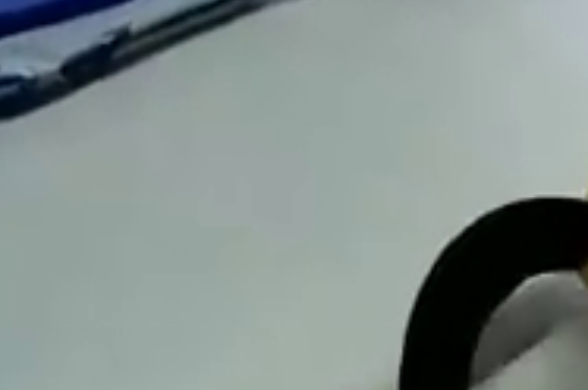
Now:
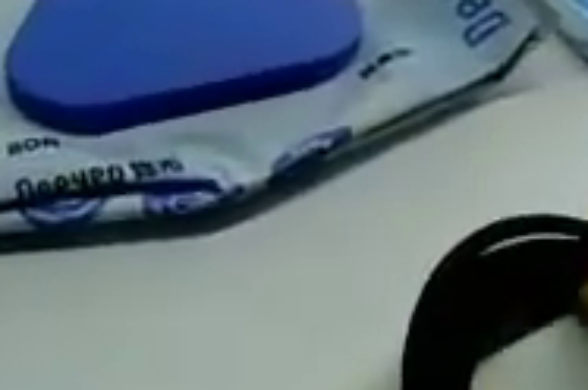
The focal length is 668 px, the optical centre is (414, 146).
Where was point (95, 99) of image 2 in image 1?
out of view
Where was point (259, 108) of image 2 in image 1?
[74, 22]
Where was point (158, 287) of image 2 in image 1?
out of view
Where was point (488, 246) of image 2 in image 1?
moved
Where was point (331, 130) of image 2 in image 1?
[113, 29]
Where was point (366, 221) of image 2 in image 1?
[143, 98]
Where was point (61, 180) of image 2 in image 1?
out of view
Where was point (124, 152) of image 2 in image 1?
out of view
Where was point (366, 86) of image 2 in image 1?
out of view
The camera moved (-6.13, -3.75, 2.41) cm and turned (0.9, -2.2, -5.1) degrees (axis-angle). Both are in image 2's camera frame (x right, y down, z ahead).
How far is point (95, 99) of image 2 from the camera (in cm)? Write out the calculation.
Same point in image 1: out of view, so can't triangulate
Estimated depth ≈ 16.0 cm
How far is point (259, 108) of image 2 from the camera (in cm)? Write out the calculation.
Same point in image 1: (74, 22)
Lens distortion: too large to triangulate
Estimated depth ≈ 18.2 cm
